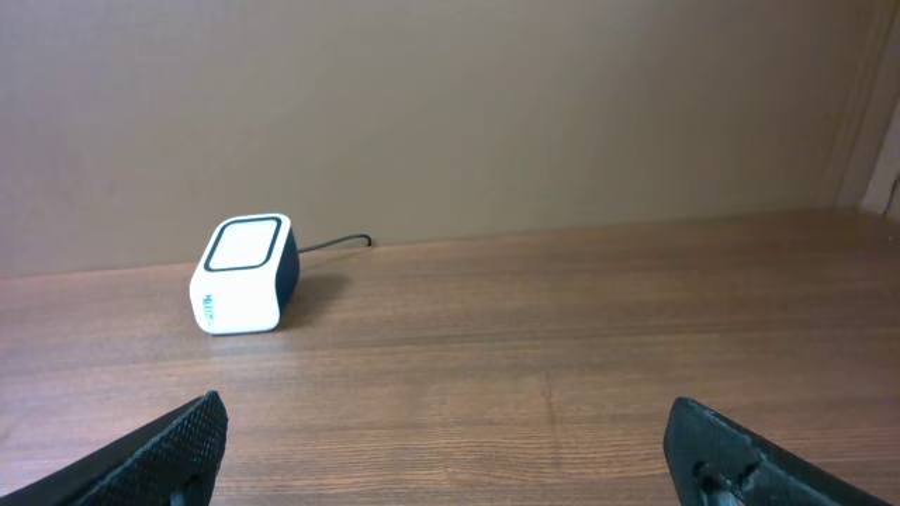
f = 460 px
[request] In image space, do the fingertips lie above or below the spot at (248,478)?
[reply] above
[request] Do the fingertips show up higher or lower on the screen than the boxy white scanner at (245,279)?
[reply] lower
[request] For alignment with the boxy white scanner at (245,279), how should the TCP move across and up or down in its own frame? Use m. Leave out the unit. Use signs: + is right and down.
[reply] -0.203, 0.143
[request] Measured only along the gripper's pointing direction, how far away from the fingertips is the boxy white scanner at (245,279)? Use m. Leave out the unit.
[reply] 0.330
